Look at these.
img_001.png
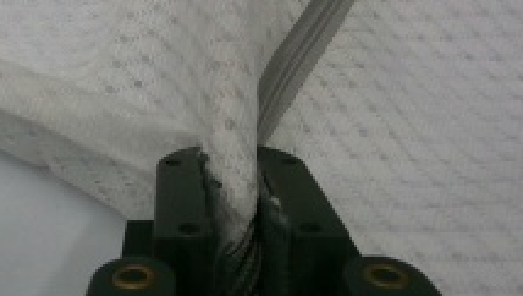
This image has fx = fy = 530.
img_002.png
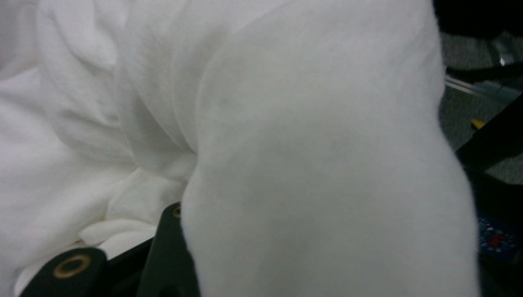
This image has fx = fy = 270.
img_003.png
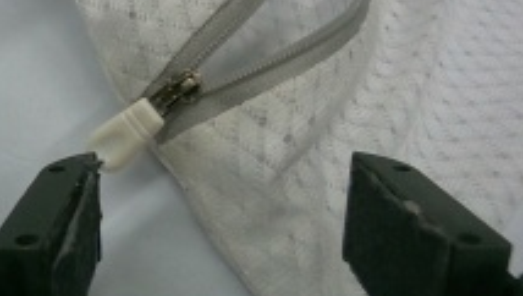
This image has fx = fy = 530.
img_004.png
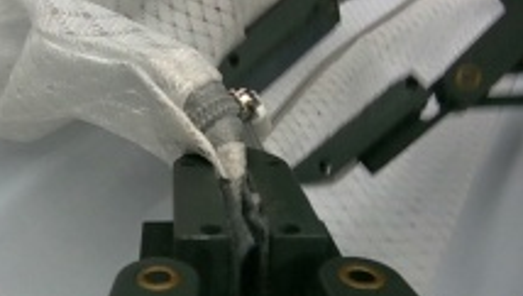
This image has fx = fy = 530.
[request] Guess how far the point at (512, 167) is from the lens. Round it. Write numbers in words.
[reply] Twenty-nine centimetres.
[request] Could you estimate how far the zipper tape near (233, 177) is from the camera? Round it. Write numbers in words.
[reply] Ten centimetres.
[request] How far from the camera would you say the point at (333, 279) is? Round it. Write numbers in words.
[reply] Seven centimetres.
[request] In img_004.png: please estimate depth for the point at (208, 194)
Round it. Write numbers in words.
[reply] Nine centimetres.
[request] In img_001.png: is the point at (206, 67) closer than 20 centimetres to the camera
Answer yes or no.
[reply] Yes.
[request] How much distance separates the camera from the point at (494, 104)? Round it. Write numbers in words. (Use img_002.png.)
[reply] One hundred eighteen centimetres.
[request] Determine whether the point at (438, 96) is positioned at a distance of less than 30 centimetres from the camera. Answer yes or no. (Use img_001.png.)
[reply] Yes.
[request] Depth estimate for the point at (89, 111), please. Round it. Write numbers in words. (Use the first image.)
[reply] Twelve centimetres.
